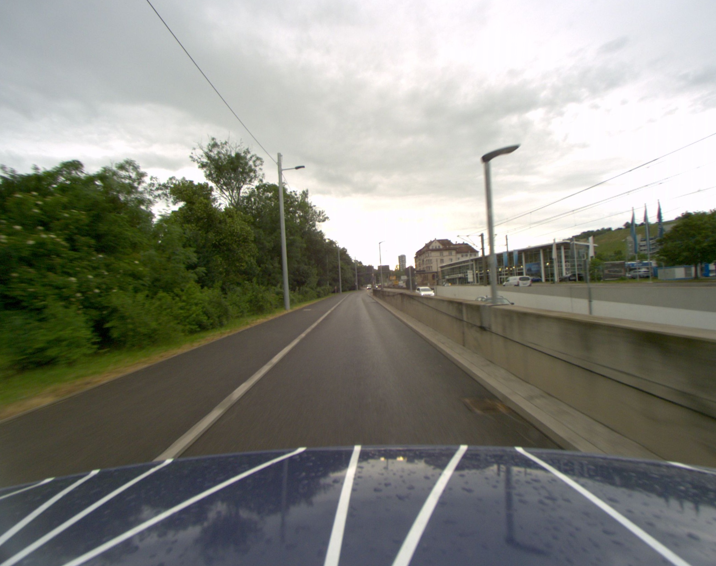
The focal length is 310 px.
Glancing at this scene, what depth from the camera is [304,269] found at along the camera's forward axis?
141ft

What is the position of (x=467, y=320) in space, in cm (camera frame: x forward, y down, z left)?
(643, 77, -224)

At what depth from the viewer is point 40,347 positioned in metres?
6.51

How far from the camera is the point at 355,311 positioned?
20088 millimetres

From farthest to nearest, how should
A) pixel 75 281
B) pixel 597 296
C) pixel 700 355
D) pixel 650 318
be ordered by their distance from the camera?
pixel 597 296 → pixel 650 318 → pixel 700 355 → pixel 75 281

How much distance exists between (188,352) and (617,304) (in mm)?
17232

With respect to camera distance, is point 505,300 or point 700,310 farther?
point 505,300

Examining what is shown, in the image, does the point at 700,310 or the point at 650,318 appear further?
the point at 650,318

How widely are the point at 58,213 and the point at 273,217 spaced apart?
99.1 feet

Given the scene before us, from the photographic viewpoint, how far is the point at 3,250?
7.96m

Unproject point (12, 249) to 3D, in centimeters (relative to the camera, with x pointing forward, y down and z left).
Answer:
(794, -85, 869)

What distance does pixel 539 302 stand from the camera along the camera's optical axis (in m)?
20.2

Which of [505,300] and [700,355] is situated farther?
[505,300]

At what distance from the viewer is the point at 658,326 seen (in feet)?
40.0

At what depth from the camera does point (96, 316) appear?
31.9ft

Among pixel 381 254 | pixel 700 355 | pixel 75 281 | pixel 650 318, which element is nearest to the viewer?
pixel 75 281

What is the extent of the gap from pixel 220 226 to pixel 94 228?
38.9 feet

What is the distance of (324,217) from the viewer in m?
54.3

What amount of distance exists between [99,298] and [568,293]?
21154 millimetres

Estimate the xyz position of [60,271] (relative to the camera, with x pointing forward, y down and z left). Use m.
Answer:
(9.31, -0.35, 8.80)

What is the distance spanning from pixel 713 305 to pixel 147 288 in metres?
20.7

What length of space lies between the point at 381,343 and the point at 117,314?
799 cm

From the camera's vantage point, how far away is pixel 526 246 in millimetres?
79730
